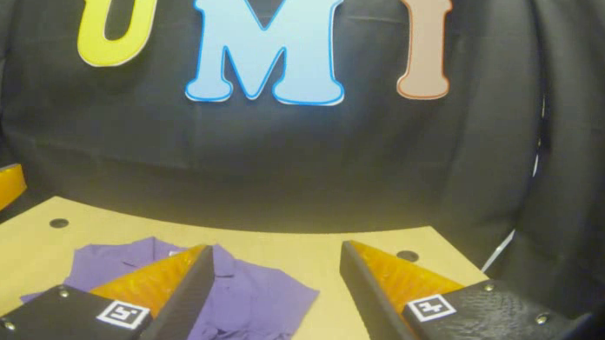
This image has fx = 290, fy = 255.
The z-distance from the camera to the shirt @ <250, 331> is 0.339 m.
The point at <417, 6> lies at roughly 0.514 m from the camera.
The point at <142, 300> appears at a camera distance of 0.089 m.
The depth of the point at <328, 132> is 0.603 m.
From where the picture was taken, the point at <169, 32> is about 0.525 m away.
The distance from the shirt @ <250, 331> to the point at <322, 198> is 0.397 m.
